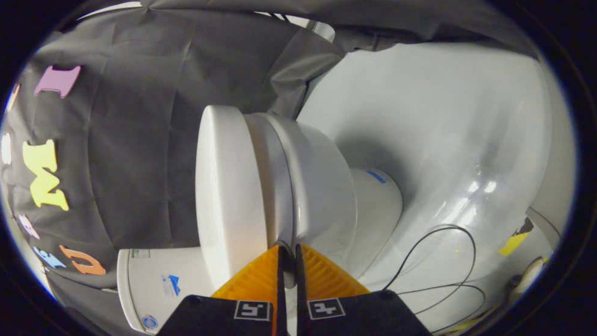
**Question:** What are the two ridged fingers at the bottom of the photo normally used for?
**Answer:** gripping objects

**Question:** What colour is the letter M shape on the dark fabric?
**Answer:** yellow

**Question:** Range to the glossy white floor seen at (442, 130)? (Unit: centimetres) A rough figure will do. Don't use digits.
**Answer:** Thirty-seven centimetres.

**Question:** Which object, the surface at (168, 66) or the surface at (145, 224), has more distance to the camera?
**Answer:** The surface at (145, 224).

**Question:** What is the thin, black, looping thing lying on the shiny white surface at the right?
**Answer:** a cable or cord

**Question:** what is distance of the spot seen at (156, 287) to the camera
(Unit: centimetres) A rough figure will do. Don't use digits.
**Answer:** Twenty-nine centimetres.

